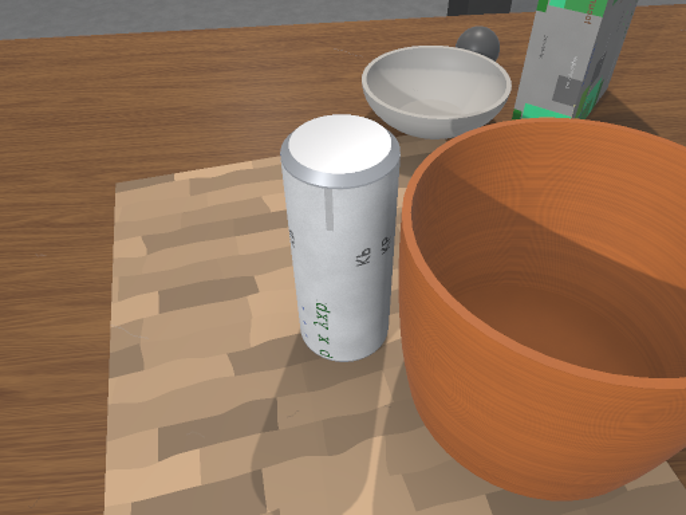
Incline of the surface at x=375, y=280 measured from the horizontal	90 deg
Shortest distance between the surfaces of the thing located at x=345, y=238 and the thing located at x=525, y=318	0.5 cm
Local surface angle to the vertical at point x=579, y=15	0 deg
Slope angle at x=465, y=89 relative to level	42 deg
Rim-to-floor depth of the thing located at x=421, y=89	3.6 cm
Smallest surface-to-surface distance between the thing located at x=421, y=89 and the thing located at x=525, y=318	12.4 cm
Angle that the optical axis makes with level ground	46 deg
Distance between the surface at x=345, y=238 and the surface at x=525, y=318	14.9 cm
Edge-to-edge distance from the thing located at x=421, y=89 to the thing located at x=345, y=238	15.0 cm
